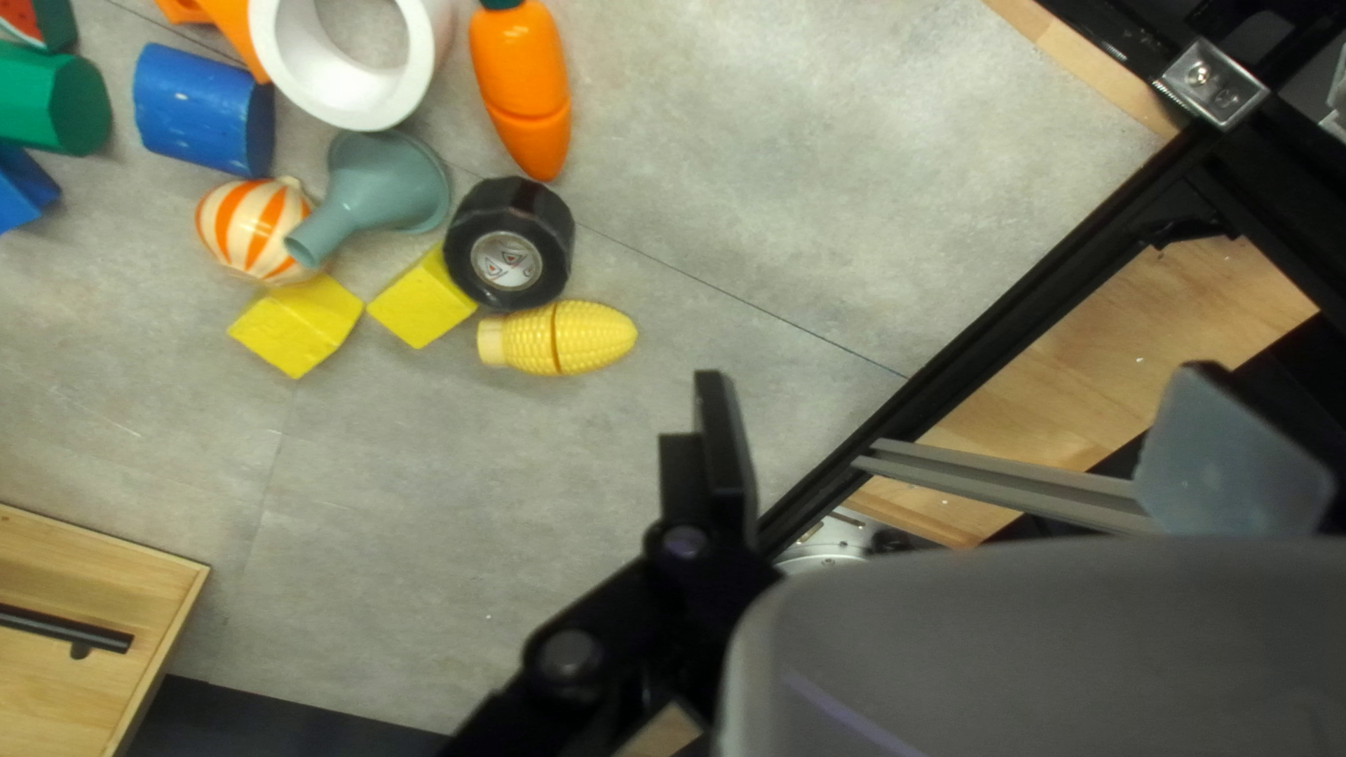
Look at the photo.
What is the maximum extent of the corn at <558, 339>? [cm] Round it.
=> 8 centimeters
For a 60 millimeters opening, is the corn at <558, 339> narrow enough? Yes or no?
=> Yes
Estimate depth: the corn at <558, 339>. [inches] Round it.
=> 14 inches
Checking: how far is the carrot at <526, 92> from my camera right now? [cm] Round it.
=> 28 centimeters
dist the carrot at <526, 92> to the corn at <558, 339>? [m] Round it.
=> 0.12 meters
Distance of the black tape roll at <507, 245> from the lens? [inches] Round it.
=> 13 inches
